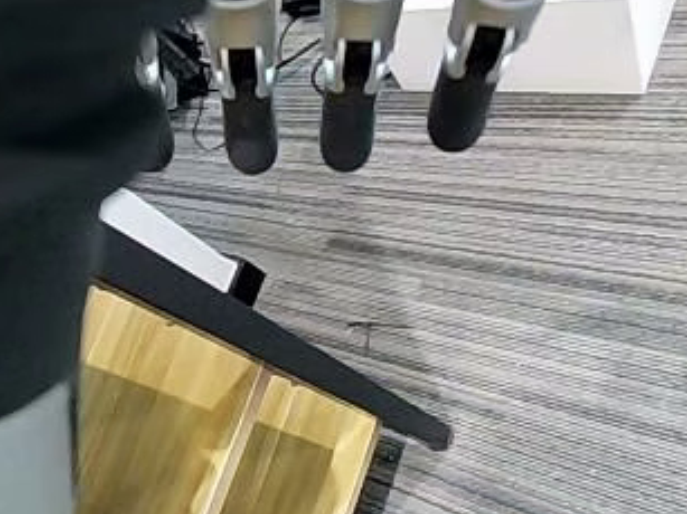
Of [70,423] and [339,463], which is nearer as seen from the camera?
[70,423]

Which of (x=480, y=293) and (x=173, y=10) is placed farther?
(x=480, y=293)

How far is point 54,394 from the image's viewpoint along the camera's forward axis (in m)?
0.050

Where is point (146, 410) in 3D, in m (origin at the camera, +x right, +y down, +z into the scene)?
(-0.126, 0.100, 0.438)

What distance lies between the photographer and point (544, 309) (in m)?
0.694

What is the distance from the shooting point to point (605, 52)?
70.7cm

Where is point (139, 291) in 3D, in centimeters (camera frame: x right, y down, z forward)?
(-8.8, 1.5, 30.0)

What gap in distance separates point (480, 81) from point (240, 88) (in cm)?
5.6

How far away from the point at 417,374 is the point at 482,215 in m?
0.176

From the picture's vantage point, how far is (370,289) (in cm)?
77.4

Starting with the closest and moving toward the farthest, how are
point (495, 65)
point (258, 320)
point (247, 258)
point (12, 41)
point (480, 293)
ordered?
point (12, 41) < point (495, 65) < point (258, 320) < point (480, 293) < point (247, 258)

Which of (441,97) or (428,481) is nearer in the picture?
(441,97)

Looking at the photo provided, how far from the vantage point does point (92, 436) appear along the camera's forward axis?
44.4 centimetres

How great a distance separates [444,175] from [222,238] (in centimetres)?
28.4

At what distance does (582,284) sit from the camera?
2.267 feet

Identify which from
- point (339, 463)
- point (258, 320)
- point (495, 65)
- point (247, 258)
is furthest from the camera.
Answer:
point (247, 258)

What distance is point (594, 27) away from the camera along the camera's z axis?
67.9 centimetres

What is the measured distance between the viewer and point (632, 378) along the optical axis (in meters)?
0.643

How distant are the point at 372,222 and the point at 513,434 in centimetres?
27.5

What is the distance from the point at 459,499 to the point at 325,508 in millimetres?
133

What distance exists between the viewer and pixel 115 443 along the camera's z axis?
0.437 m

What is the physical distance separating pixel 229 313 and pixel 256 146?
0.191 metres

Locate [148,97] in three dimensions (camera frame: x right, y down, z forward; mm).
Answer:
(-15, -13, 55)
